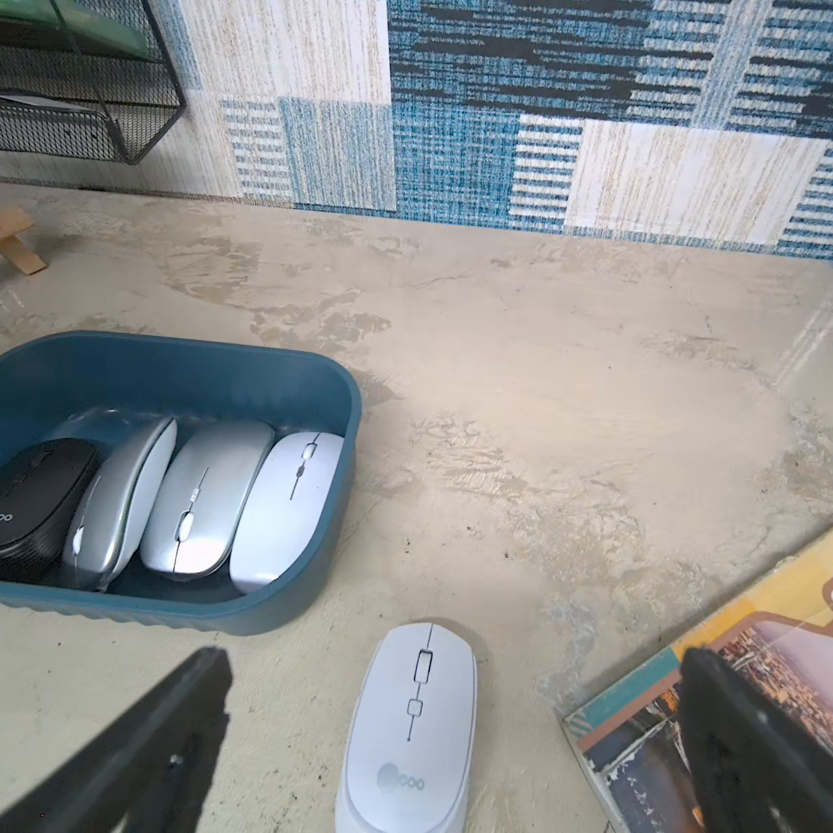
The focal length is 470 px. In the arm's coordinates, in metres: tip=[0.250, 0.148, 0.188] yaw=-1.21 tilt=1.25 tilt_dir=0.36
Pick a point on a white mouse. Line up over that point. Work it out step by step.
White mouse: at (414, 724)
Going straight down, the gripper lands at: (449, 801)
Gap right in the picture ≈ -0.017 m
Gap up in the picture ≈ 0.027 m
Picture right, in the arm's axes = (cos(yaw), sin(yaw)) = (cos(-1.21), sin(-1.21)) = (0.353, -0.936)
Picture up, in the arm's axes = (-sin(yaw), cos(yaw)) = (0.936, 0.353)
Move = gap right · picture right + gap up · picture up = -0.017 · (0.353, -0.936) + 0.027 · (0.936, 0.353) = (0.019, 0.025) m
Target = tip + move = (0.250, 0.148) + (0.019, 0.025) = (0.269, 0.173) m
Distance to move = √(0.019² + 0.025²) = 0.031 m
Lined up before moving (within 0.02 m)? 0.031 ≥ 0.02, so no
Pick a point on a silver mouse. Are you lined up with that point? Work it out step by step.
Silver mouse: at (209, 475)
Going straight down, the gripper lands at: (449, 801)
Gap right in the picture ≈ -0.154 m
Gap up in the picture ≈ 0.150 m
Picture right, in the arm's axes = (cos(yaw), sin(yaw)) = (cos(-1.21), sin(-1.21)) = (0.353, -0.936)
Picture up, in the arm's axes = (-sin(yaw), cos(yaw)) = (0.936, 0.353)
Move = gap right · picture right + gap up · picture up = -0.154 · (0.353, -0.936) + 0.150 · (0.936, 0.353) = (0.086, 0.197) m
Target = tip + move = (0.250, 0.148) + (0.086, 0.197) = (0.336, 0.345) m
Distance to move = √(0.086² + 0.197²) = 0.215 m
Lined up (within 0.02 m)? 0.215 ≥ 0.02, so no
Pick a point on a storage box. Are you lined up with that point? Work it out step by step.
Storage box: at (85, 386)
Going straight down, the gripper lands at: (449, 801)
Gap right in the picture ≈ -0.271 m
Gap up in the picture ≈ 0.221 m
Picture right, in the arm's axes = (cos(yaw), sin(yaw)) = (cos(-1.21), sin(-1.21)) = (0.353, -0.936)
Picture up, in the arm's axes = (-sin(yaw), cos(yaw)) = (0.936, 0.353)
Move = gap right · picture right + gap up · picture up = -0.271 · (0.353, -0.936) + 0.221 · (0.936, 0.353) = (0.111, 0.332) m
Target = tip + move = (0.250, 0.148) + (0.111, 0.332) = (0.361, 0.480) m
Distance to move = √(0.111² + 0.332²) = 0.350 m
Lined up (within 0.02 m)? 0.350 ≥ 0.02, so no
